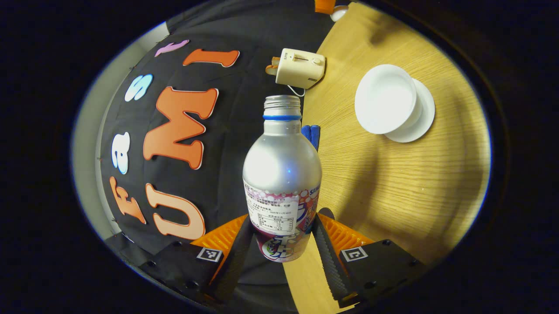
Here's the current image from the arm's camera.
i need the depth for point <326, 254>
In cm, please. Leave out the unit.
7.4
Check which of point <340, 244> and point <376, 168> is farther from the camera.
point <376, 168>
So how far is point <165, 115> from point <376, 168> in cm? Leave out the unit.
65.4
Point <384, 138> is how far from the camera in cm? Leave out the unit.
13.7
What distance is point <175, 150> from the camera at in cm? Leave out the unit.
39.8
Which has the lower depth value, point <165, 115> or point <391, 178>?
point <391, 178>
